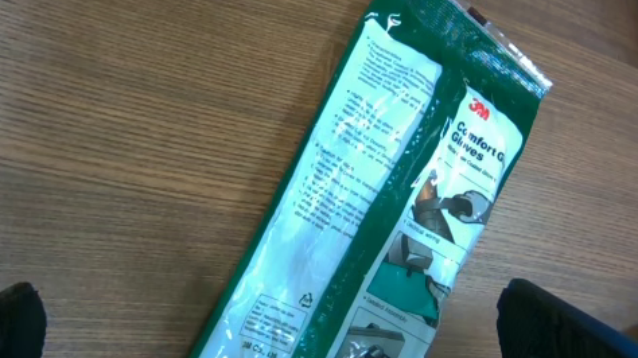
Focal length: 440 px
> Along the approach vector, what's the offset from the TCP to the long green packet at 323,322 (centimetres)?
9.4 cm.
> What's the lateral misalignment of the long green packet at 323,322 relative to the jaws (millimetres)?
27 mm right.
